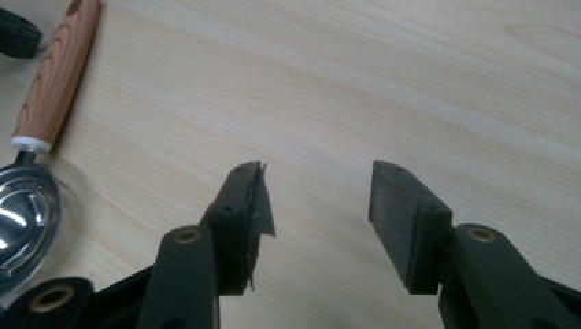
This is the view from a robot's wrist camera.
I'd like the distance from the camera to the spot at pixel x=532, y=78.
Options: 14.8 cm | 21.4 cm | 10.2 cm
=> 14.8 cm
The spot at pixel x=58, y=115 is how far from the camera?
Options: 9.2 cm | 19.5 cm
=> 19.5 cm
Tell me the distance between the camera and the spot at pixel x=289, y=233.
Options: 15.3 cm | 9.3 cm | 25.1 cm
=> 15.3 cm
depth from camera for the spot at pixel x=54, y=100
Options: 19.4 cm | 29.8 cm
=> 19.4 cm
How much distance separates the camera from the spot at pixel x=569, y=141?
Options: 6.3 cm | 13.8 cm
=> 13.8 cm
